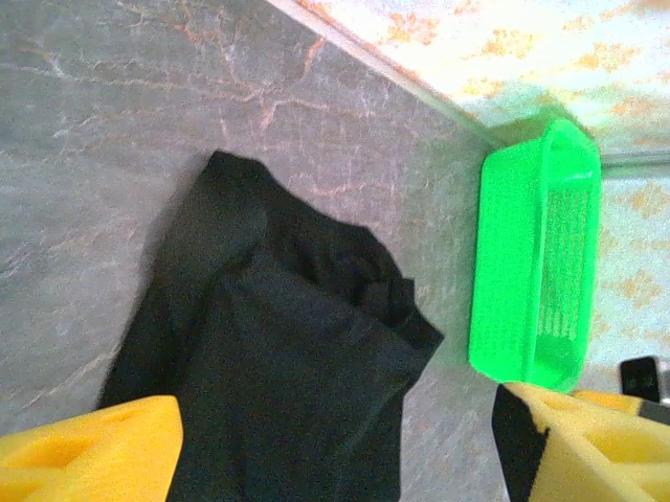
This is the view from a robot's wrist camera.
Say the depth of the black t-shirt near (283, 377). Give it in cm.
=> 30.5 centimetres
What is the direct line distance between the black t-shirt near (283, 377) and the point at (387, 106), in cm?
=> 27.9 centimetres
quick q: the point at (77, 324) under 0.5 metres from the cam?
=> yes
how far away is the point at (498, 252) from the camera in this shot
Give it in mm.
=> 517 millimetres
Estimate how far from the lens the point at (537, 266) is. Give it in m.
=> 0.467 metres
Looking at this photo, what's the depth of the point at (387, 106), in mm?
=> 414 millimetres
